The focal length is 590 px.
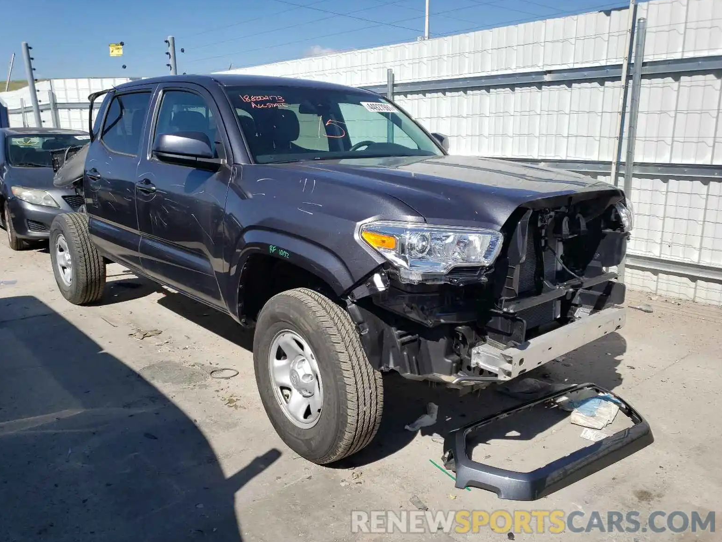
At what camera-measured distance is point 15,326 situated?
5.33 m

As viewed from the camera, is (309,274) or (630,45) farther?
(630,45)

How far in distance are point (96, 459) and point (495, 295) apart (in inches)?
90.3

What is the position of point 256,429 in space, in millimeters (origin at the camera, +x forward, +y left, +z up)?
(3549, 629, -953)

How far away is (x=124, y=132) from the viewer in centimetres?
485

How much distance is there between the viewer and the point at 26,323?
5.39m

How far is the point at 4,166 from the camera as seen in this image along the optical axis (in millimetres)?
8401

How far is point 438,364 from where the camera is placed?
270 cm

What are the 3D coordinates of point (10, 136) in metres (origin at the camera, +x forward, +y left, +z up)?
(8.73, 5.16, 1.98)

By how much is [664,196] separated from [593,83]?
56.3 inches

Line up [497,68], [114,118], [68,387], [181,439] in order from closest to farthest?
[181,439], [68,387], [114,118], [497,68]

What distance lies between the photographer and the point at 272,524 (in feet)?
8.87

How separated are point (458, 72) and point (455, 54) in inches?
9.4

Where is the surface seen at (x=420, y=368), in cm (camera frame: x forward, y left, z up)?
(272, -27, -45)

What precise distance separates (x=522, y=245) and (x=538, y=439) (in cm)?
140

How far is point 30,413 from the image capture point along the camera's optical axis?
12.2 ft

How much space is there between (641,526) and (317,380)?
1663 millimetres

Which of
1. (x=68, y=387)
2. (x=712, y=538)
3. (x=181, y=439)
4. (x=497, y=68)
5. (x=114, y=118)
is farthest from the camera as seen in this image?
(x=497, y=68)

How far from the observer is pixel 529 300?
282 cm

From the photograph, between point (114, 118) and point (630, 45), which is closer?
point (114, 118)

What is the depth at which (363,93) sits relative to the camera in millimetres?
4562

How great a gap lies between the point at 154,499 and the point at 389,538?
1.15 metres

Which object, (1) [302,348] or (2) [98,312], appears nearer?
(1) [302,348]
